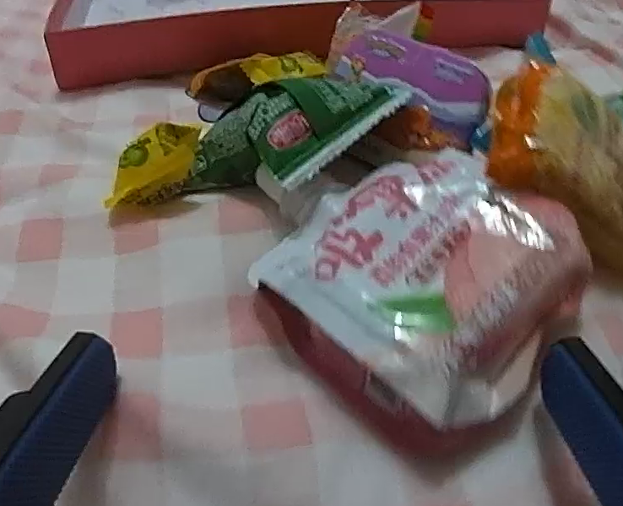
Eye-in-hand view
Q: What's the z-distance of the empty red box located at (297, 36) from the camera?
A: It's 9.2 inches away.
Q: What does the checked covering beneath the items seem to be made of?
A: Fabric
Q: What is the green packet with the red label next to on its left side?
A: It is next to a small yellow wrapper.
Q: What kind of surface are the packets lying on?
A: They are lying on a pink-and-white checked cloth.
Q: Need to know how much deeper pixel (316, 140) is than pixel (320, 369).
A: 1.0 inches farther.
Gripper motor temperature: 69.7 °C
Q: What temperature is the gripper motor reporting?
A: 69.7 °C
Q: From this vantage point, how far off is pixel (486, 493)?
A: Close to 4.3 inches.
